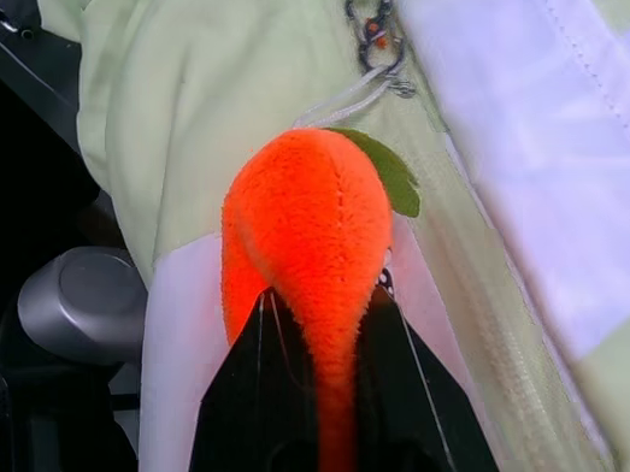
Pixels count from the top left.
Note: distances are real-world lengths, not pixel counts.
Query: Estimate the distance that separates the spot at x=588, y=383 and the spot at x=476, y=157. Use a full sentence.
Result: Measured in 3D, the distance from the spot at x=588, y=383 to the spot at x=476, y=157 is 6 cm.
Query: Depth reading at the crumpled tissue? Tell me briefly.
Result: This photo doesn't show any crumpled tissue.
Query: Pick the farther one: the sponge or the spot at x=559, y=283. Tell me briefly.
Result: I can't tell, because I don't see any sponge.
